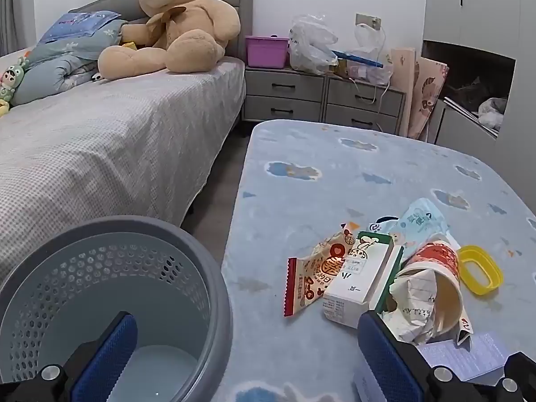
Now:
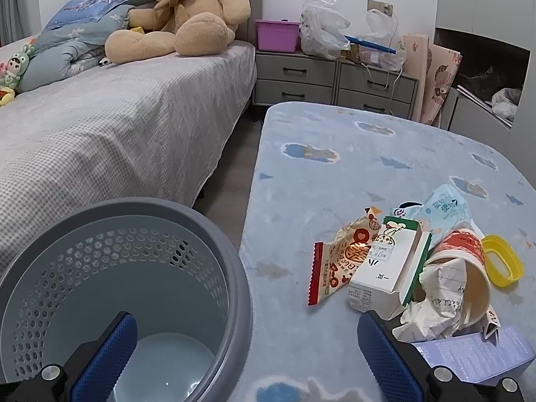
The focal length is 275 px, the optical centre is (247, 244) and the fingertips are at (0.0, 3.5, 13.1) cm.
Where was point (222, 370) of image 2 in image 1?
[205, 373]
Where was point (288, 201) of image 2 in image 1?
[270, 218]
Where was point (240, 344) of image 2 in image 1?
[221, 349]
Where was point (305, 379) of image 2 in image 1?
[281, 385]
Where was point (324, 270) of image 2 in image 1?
[298, 283]
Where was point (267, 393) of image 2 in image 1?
[246, 397]
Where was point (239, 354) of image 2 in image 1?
[221, 359]
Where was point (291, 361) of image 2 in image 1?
[270, 367]
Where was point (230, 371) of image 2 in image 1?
[212, 374]
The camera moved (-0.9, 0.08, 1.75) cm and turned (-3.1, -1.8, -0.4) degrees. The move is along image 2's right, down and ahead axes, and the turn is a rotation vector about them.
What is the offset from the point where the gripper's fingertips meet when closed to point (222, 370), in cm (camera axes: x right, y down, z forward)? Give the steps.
Same point in image 1: (205, 373)
Lens distortion: too large to triangulate
Depth by eye ≈ 15.9 cm
Right of the camera ≈ -1.5 cm
Down from the camera ≈ 7.9 cm
From the fingertips = (right, down, depth) - fingertips = (-1.5, 7.9, 15.9) - (0.0, 3.5, 13.1) = (-1.5, 4.4, 2.8) cm
Between the fingers? no
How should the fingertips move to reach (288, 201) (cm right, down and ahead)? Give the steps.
Same point in image 1: (270, 218)
Lens distortion: small
Corrected for the turn = (270, 218) rotated by (3.1, 1.8, 0.4) degrees = (279, 203)
Disparity in x = 279 - 288 = -9 px, too small to triangulate
Depth by eye ≈ 30.6 cm
Right of the camera ≈ 4.6 cm
Down from the camera ≈ -5.0 cm
From the fingertips = (right, down, depth) - fingertips = (4.6, -5.0, 30.6) - (0.0, 3.5, 13.1) = (4.6, -8.5, 17.5) cm
Between the fingers? no
